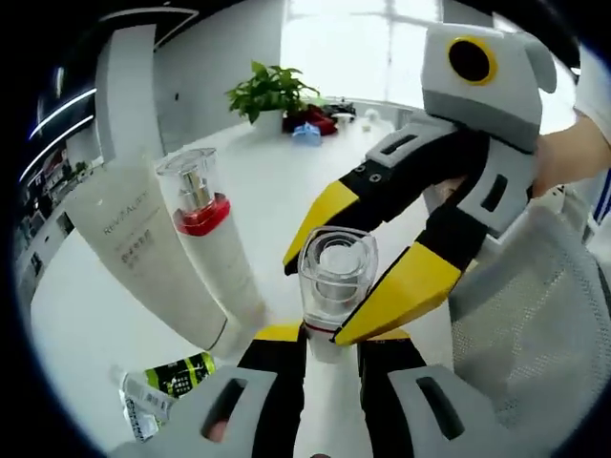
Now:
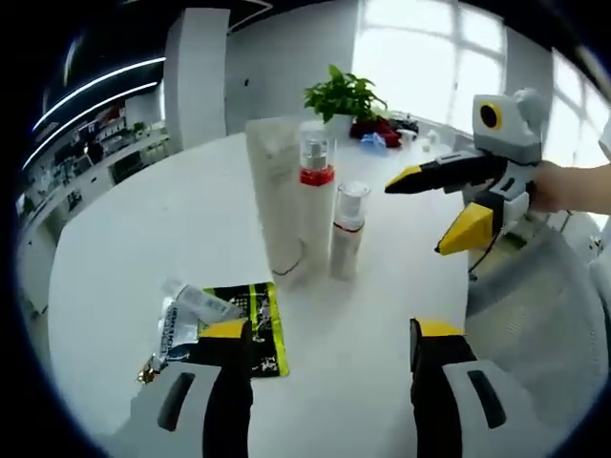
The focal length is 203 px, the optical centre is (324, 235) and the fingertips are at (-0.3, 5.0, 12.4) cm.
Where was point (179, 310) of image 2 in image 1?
[133, 399]
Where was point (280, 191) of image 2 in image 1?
[140, 267]
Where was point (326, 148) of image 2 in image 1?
[205, 174]
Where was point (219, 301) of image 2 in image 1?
[157, 395]
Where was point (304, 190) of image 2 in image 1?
[191, 242]
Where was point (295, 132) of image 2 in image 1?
[149, 173]
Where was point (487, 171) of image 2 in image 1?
[459, 163]
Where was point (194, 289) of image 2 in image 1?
[133, 381]
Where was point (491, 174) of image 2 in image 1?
[464, 167]
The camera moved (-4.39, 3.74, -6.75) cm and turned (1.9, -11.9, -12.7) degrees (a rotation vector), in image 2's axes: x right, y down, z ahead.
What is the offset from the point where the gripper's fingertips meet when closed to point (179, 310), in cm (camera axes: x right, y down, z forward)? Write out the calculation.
Same point in image 1: (133, 399)
Lens distortion: too large to triangulate
Depth by eye ≈ 18.9 cm
Right of the camera ≈ -18.0 cm
Down from the camera ≈ 9.3 cm
From the fingertips = (right, down, depth) - fingertips = (-18.0, 9.3, 18.9) - (-0.3, 5.0, 12.4) = (-17.7, 4.3, 6.5) cm
Between the fingers? no
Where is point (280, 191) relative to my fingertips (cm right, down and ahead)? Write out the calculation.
Same point in image 1: (140, 267)
Lens distortion: too large to triangulate
Depth by eye ≈ 16.2 cm
Right of the camera ≈ -3.7 cm
Down from the camera ≈ -3.6 cm
From the fingertips = (right, down, depth) - fingertips = (-3.7, -3.6, 16.2) - (-0.3, 5.0, 12.4) = (-3.4, -8.6, 3.8) cm
Between the fingers? no
